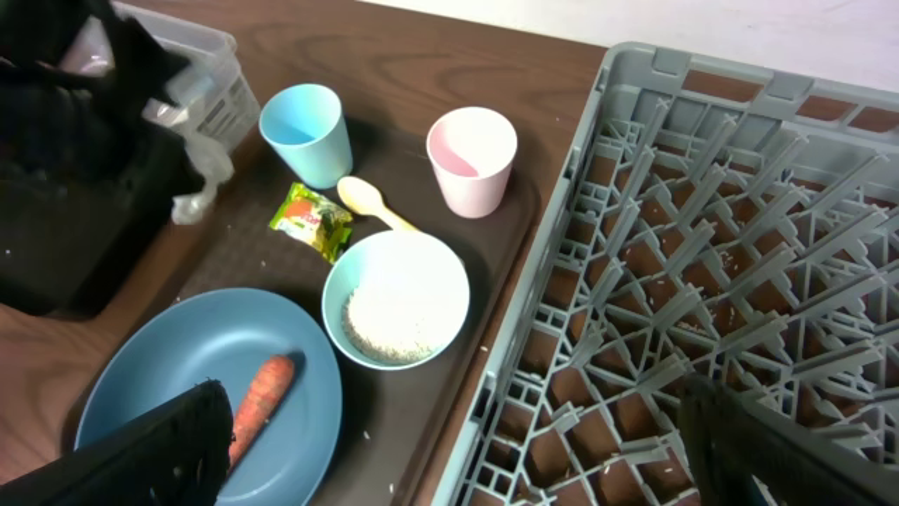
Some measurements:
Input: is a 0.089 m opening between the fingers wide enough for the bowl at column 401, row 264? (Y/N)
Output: N.
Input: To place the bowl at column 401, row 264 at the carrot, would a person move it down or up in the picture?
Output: down
